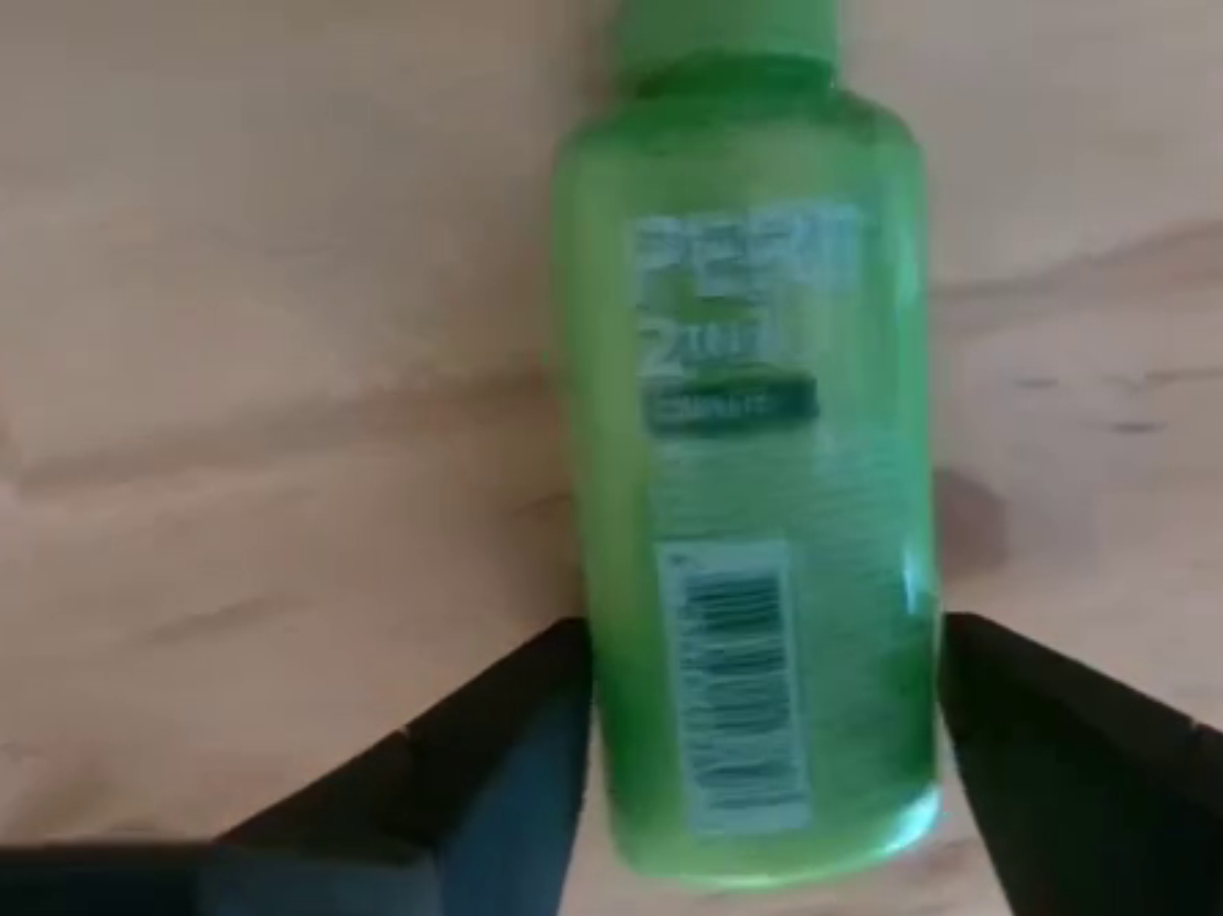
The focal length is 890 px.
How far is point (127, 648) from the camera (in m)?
0.10
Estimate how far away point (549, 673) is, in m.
0.09
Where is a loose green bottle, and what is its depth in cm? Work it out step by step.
Position in the image: (760, 467)
Edges: (577, 448), (928, 435)
Apparent size = √((928 − 577)² + (448 − 435)²) = 351 px
Physical size ≈ 3.5 cm
Depth = focal length × physical size / apparent size = 890 × 3.5 / 351 = 8.9 cm
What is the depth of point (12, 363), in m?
0.09
